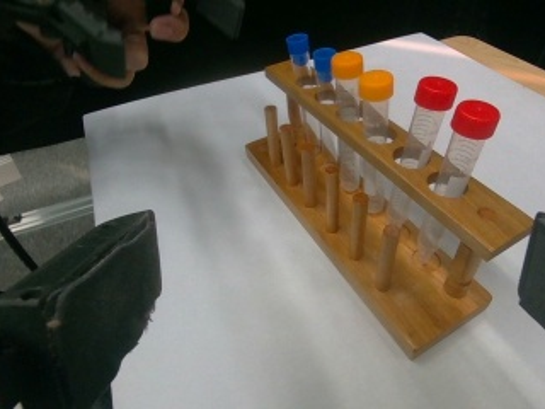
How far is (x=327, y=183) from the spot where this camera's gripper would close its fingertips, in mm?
136

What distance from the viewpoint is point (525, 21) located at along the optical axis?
1.23m

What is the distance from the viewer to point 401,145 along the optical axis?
0.23 meters

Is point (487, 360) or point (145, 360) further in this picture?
point (145, 360)

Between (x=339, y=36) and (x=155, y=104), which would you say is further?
(x=339, y=36)

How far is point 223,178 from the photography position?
0.36 m

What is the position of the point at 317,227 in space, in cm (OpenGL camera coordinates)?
(3.5, -1.8, -28.3)

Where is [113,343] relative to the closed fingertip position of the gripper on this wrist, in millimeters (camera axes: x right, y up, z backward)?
(-48, -20, 39)

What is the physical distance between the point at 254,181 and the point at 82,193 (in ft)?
3.96

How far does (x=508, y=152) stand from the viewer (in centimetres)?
34.6

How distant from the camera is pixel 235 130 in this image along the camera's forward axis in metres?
0.41

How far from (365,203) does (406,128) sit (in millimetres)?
210

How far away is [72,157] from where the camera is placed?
151.4 centimetres

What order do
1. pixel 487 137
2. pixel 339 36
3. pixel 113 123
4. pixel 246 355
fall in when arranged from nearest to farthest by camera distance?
1. pixel 487 137
2. pixel 246 355
3. pixel 113 123
4. pixel 339 36

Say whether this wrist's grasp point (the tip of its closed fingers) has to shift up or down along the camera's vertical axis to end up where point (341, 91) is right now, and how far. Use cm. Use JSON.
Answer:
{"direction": "up", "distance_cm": 8.3}

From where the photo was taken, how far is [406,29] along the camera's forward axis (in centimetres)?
138.5

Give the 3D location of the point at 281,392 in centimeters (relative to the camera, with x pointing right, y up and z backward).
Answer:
(0.6, -11.0, -21.5)

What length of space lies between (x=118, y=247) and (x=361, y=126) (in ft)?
0.68

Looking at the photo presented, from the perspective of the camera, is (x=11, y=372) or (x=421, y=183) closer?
(x=11, y=372)

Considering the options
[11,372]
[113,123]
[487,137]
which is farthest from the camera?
[113,123]

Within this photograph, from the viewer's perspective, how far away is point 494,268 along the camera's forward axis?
258mm

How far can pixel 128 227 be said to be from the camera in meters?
0.08

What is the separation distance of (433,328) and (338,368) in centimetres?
6.3

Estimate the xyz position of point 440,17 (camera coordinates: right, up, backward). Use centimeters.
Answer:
(64.0, 71.3, -135.8)

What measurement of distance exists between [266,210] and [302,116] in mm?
97

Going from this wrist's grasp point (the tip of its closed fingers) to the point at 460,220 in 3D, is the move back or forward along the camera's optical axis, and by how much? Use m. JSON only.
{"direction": "forward", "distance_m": 0.072}

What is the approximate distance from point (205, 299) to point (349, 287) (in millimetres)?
103
